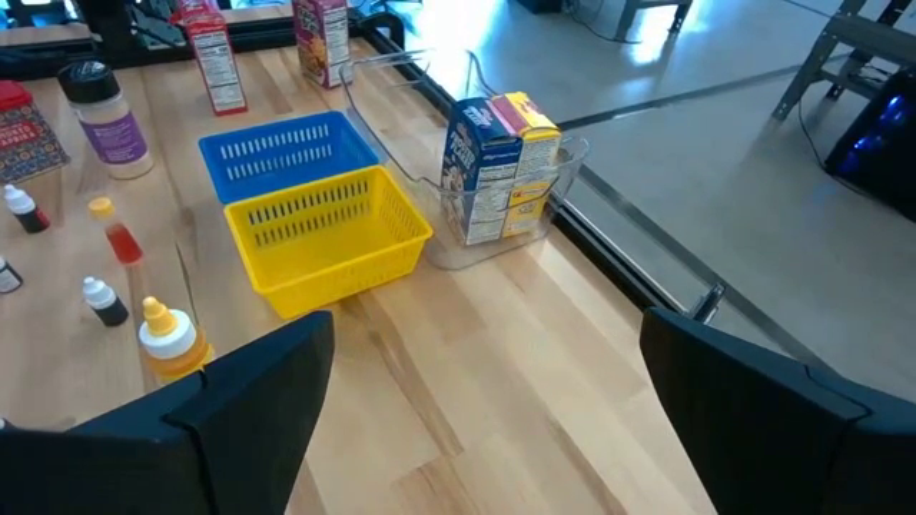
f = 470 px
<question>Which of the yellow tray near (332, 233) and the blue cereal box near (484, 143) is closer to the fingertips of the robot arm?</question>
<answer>blue cereal box</answer>
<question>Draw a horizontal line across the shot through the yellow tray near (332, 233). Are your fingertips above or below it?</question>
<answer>below</answer>
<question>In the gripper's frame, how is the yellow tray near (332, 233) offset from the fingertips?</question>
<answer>13.3 cm to the left, 8.7 cm down, 35.0 cm forward</answer>
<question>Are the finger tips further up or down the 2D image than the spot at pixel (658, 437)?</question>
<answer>up</answer>
